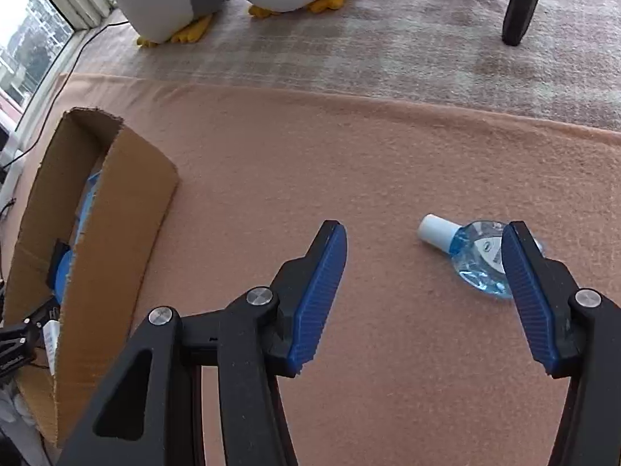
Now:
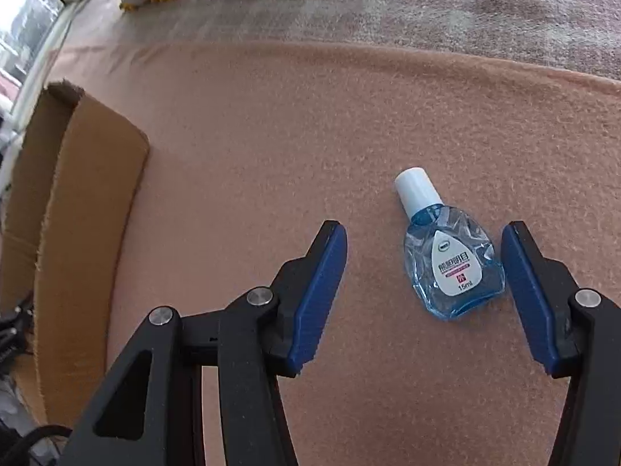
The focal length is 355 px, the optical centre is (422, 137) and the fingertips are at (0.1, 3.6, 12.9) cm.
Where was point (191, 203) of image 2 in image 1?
[224, 229]
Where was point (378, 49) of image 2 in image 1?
[396, 103]
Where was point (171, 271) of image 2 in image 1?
[199, 291]
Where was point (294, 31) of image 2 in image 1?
[319, 83]
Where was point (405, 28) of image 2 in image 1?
[417, 85]
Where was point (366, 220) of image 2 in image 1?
[390, 243]
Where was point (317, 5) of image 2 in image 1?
[338, 61]
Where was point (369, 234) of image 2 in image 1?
[392, 254]
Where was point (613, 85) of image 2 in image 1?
[588, 131]
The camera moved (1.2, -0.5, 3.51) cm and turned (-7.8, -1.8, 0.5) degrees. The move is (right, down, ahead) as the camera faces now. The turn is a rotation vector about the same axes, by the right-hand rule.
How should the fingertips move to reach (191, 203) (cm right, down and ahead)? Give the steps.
Same point in image 1: (224, 229)
Lens distortion: too large to triangulate
Estimated depth ≈ 16.2 cm
Right of the camera ≈ -12.7 cm
Down from the camera ≈ 3.6 cm
Offset = (right, down, depth) − fingertips = (-12.7, 3.6, 16.2) − (0.1, 3.6, 12.9) = (-12.8, 0.0, 3.3) cm
Between the fingers? no
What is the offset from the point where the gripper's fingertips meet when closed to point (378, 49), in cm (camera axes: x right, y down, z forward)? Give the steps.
Same point in image 1: (396, 103)
Lens distortion: small
With the camera's turn undone = (396, 103) rotated by (7.8, 1.8, -0.5) degrees = (406, 54)
Parallax in x = 406 − 378 = 28 px
Pixels from centre = 406 − 422 = -16 px
Depth = (focal length × move right − pixels from centre × move ahead) / parallax = (355 × 1.2 − (-16) × 3.51) / 28 = (426 − (-56.16)) / 28 = 482.16 / 28 = 17.2 cm
Right of the camera ≈ -2.2 cm
Down from the camera ≈ -4.4 cm
Offset = (right, down, depth) − fingertips = (-2.2, -4.4, 17.2) − (0.1, 3.6, 12.9) = (-2.3, -8.0, 4.3) cm
Between the fingers? no
